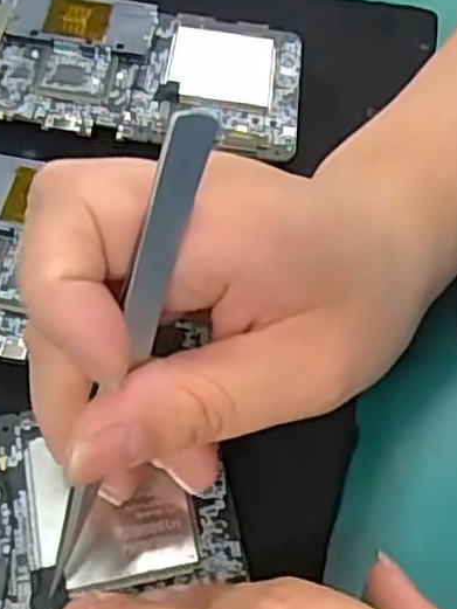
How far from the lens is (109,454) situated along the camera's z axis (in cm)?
16.2

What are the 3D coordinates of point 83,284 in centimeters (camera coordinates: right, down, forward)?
(-2.8, -0.4, 15.0)

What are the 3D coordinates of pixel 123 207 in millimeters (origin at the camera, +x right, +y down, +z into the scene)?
(-20, -19, 151)

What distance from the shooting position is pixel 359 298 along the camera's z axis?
18.0 centimetres

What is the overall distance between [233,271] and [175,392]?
28mm

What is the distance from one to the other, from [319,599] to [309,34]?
238 millimetres

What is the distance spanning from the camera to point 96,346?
15.2cm

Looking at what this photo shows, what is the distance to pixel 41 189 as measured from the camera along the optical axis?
0.497 ft

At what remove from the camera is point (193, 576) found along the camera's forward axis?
20.9 centimetres

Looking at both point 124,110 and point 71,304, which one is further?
point 124,110

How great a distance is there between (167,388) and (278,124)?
0.16 m

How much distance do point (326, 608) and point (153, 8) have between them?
0.796ft

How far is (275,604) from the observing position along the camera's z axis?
0.569ft

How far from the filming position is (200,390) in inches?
6.66

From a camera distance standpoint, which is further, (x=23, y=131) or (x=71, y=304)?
(x=23, y=131)

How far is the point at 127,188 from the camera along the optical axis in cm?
15.2

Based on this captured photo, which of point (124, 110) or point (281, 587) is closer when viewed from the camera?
point (281, 587)

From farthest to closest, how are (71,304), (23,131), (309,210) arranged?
(23,131) → (309,210) → (71,304)

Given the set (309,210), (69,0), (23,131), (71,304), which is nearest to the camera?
(71,304)

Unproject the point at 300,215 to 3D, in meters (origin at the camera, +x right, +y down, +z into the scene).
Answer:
(0.015, -0.019, 0.170)

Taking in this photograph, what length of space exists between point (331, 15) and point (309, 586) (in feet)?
0.82

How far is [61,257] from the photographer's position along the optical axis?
14.7 cm

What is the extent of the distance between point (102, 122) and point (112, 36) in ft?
0.14
